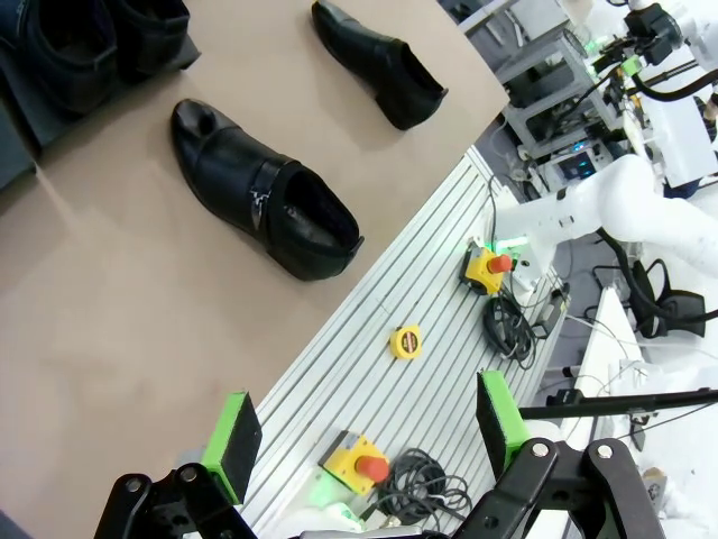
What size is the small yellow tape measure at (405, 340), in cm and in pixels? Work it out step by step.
Physical size ≈ 5.6 cm
Edge pixels: (405, 327), (405, 358)
Apparent size = 358 - 327 = 31 px
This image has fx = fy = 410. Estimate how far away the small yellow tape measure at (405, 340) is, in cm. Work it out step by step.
Depth = focal length · physical size / apparent size = 410 · 5.6 / 31 = 74.1 cm
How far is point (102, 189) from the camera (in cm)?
37.5
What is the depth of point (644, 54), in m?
0.446
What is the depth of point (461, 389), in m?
0.815
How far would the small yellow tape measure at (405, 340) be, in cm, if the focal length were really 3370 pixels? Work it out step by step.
Depth = focal length · physical size / apparent size = 3370 · 5.6 / 31 = 608.8 cm
